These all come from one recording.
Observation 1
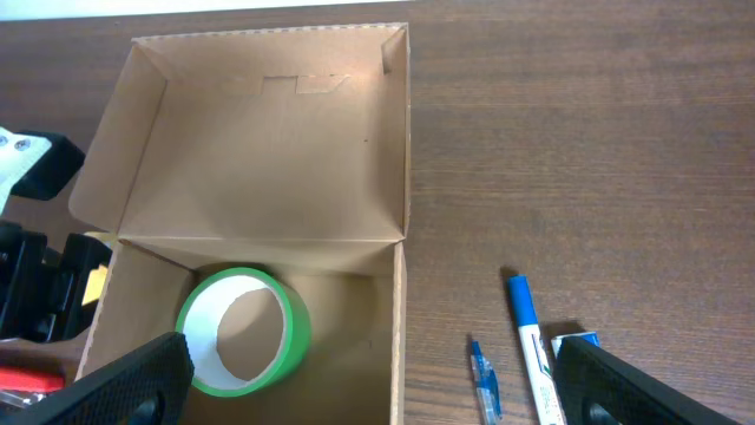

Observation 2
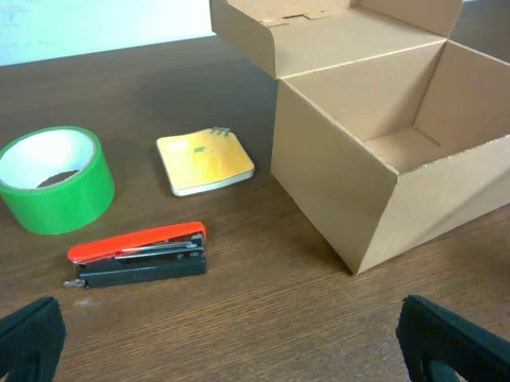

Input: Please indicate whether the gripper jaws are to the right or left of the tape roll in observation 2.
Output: right
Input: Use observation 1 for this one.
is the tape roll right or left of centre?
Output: left
